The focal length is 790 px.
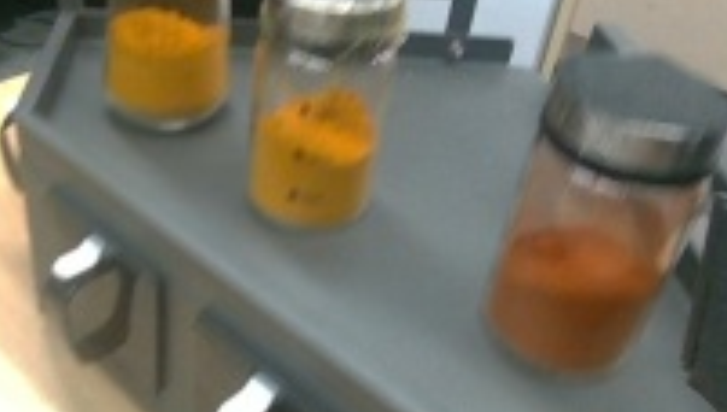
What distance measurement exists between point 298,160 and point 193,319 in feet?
0.257

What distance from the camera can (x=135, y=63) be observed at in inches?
14.59

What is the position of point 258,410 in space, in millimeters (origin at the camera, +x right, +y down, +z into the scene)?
(-38, 72, 279)

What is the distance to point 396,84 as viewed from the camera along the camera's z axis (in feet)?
1.565

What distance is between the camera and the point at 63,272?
0.336 meters

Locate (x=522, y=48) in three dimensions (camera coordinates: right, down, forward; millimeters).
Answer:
(367, -373, 1908)

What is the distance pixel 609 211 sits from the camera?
0.259m

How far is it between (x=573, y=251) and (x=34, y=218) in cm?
26.3

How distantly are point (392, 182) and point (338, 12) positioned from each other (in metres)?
0.108

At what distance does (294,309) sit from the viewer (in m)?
0.276

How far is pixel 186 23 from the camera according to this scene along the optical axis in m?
0.366

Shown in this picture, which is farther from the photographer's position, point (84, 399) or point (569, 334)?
point (84, 399)

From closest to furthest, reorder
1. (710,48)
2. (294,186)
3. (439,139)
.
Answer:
(294,186)
(439,139)
(710,48)

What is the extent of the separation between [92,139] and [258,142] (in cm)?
9.8

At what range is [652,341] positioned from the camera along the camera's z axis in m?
0.322

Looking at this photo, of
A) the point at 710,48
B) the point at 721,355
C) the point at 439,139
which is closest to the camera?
the point at 721,355

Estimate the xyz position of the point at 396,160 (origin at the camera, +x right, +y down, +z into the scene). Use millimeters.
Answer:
(15, -23, 407)

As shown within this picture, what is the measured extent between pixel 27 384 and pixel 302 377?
7.33 inches

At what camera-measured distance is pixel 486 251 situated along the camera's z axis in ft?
1.173

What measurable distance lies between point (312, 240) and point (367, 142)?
48mm

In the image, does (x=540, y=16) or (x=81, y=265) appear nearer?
(x=81, y=265)

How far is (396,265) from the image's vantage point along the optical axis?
339 millimetres
